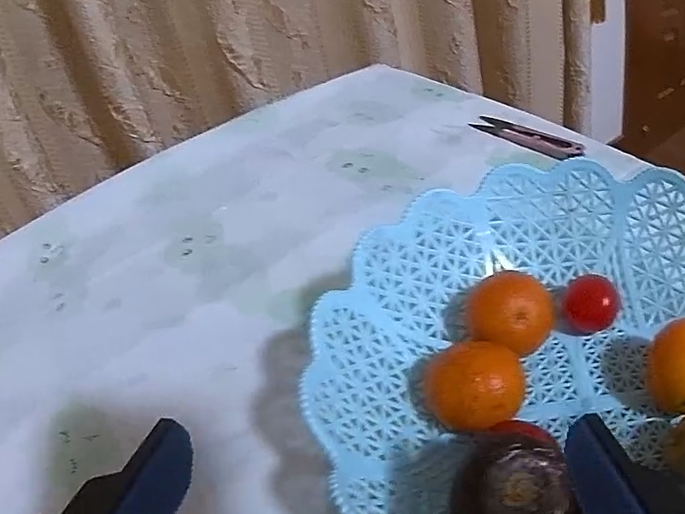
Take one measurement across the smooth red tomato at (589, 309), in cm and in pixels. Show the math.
Actual size ≈ 2.7 cm
Endpoints: (589, 274), (589, 335)
Size in the image = 335 − 274 = 61 px
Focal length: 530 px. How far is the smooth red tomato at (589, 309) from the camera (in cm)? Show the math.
Distance = focal length × actual size / size in the image = 530 × 2.7 / 61 = 23.5 cm
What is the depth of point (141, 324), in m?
0.296
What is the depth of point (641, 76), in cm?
141.0
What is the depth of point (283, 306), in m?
0.287
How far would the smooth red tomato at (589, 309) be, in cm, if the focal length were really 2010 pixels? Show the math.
Distance = focal length × actual size / size in the image = 2010 × 2.7 / 61 = 89.0 cm
